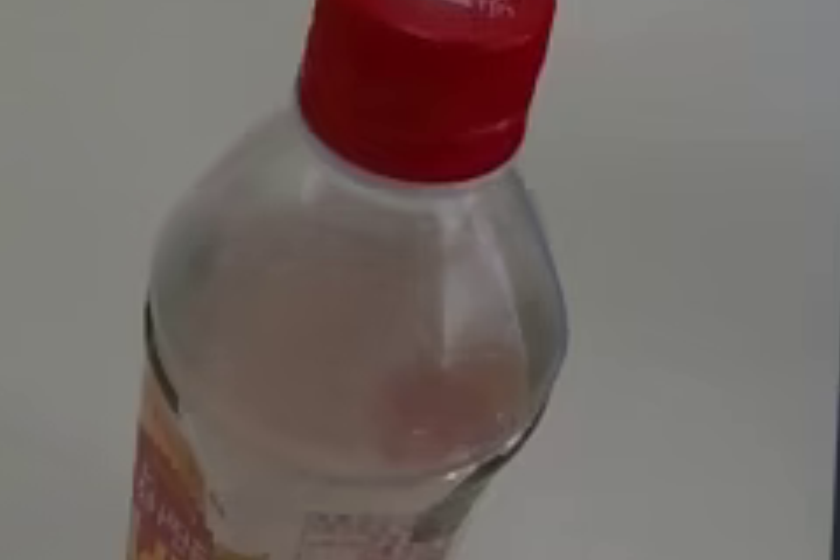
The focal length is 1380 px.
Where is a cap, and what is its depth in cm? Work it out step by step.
Pixel: (428, 33)
Edges: (314, 19), (541, 76)
Span in the image = sqrt((541 - 314)^2 + (76 - 19)^2) = 234 px
Physical span: about 3.0 cm
Depth = focal length * physical span / span in the image = 1380 * 3.0 / 234 = 17.7 cm
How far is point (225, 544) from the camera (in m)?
0.231
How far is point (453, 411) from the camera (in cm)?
20.3
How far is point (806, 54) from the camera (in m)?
0.540
